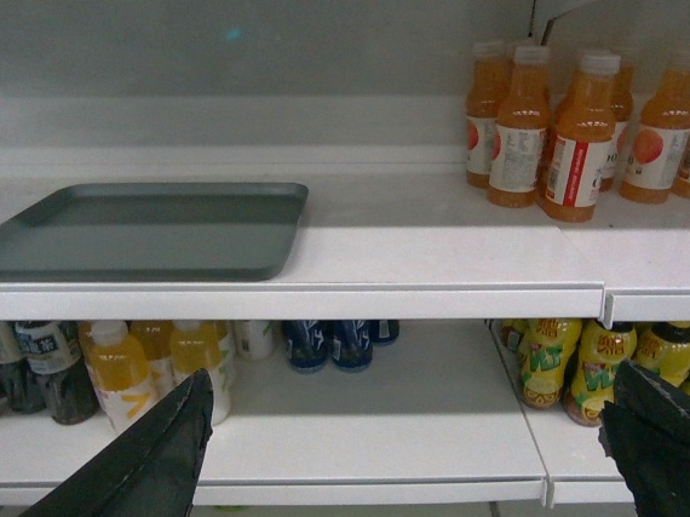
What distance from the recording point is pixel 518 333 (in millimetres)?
801

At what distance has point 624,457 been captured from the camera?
90 mm

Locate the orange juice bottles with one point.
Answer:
[582, 124]

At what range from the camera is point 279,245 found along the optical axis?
0.544 meters

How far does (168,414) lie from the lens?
0.083m

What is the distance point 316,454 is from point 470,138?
19.28 inches

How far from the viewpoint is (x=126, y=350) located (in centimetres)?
62.2

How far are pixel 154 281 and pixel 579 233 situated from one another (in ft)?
1.593

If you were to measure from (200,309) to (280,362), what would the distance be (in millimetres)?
368

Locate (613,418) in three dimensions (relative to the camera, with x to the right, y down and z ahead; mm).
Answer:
(54, 32, 94)

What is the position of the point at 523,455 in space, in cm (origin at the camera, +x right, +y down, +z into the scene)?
(24.3, 26.9, 64.2)

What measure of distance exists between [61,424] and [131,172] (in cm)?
39.2

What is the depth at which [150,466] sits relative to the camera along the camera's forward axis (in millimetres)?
74

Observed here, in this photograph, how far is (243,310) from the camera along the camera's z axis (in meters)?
0.473

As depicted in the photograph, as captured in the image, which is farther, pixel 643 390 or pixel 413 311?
pixel 413 311

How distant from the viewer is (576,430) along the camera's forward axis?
2.217 ft

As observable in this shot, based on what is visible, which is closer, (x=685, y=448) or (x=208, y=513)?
(x=685, y=448)

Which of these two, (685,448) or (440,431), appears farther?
(440,431)
